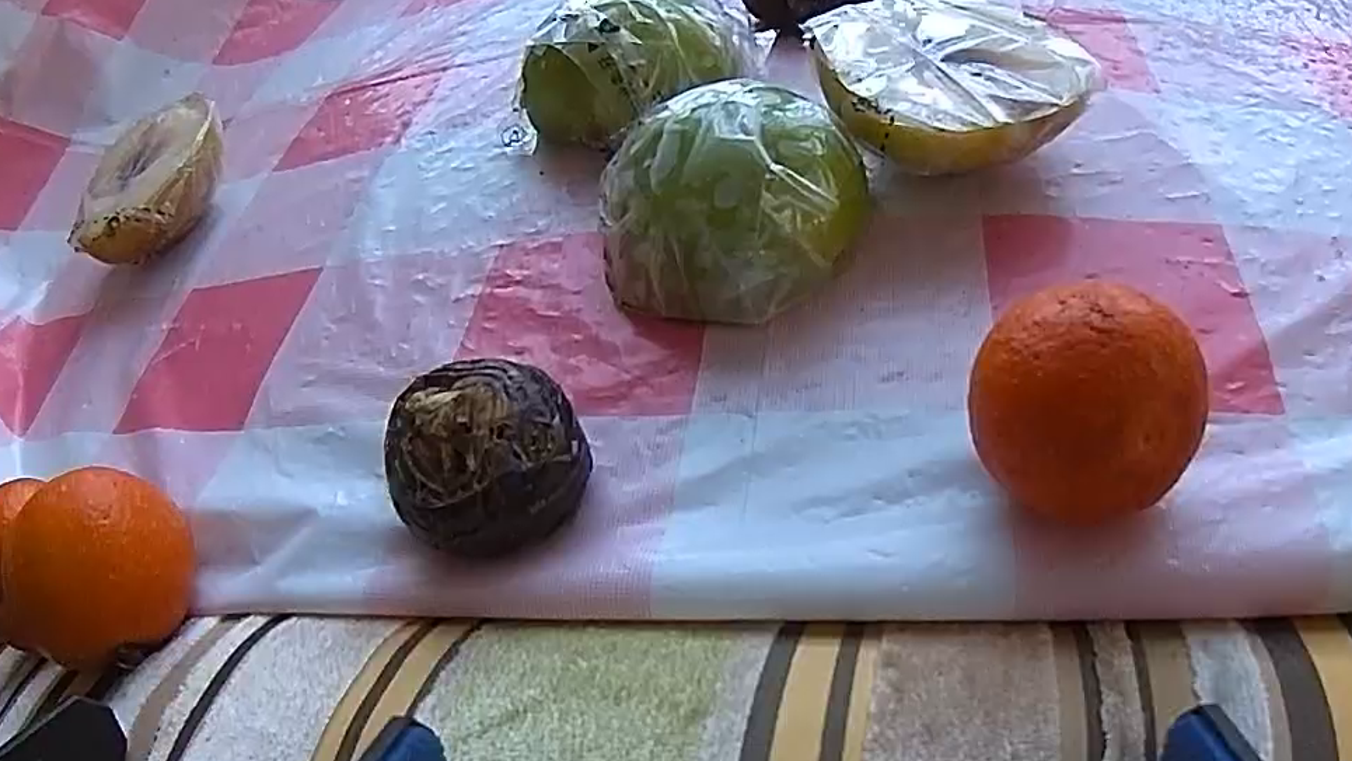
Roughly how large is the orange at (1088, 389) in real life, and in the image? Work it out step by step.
Physical size ≈ 3.6 cm
Endpoints: (1088, 282), (1088, 523)
Size in pixels = 523 - 282 = 241 px
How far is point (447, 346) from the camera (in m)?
0.181
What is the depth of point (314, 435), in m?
0.172
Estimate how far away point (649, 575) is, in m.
0.141
